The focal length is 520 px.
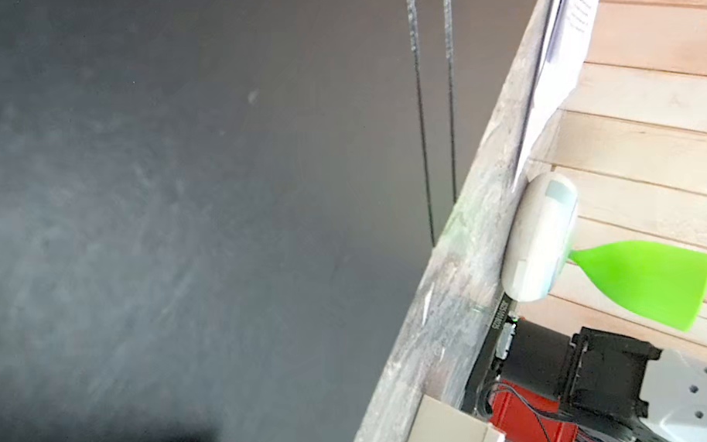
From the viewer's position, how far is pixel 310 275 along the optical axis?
110 millimetres

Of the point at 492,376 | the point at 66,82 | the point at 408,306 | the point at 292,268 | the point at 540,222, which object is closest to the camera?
the point at 66,82

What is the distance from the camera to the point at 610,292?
2.234 ft

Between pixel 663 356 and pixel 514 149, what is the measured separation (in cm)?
27.8

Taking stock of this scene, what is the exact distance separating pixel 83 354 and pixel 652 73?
803mm

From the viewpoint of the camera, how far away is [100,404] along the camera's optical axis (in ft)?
0.198

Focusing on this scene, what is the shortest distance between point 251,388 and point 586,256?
65.4 cm

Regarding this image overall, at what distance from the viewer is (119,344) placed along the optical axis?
0.061 metres

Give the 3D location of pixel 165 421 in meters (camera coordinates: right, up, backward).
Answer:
(-0.029, -0.028, -0.075)

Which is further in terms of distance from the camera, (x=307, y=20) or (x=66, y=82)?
(x=307, y=20)

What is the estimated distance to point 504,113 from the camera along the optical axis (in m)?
0.289

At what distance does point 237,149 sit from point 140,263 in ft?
0.066

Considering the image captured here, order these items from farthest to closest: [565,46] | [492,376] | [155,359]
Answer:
[492,376], [565,46], [155,359]

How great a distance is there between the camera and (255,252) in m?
0.086

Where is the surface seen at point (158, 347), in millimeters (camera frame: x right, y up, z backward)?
(-27, -16, -68)

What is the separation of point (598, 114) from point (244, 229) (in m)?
0.787

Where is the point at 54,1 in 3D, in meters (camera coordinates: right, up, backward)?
(-0.025, 0.017, -0.039)

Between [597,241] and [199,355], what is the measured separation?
872mm

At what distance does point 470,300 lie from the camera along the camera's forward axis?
372 millimetres

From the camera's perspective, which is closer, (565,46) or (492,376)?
(565,46)

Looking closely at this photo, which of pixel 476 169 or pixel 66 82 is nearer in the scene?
pixel 66 82

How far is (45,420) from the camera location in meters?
0.053

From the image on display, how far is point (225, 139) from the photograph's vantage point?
0.067m
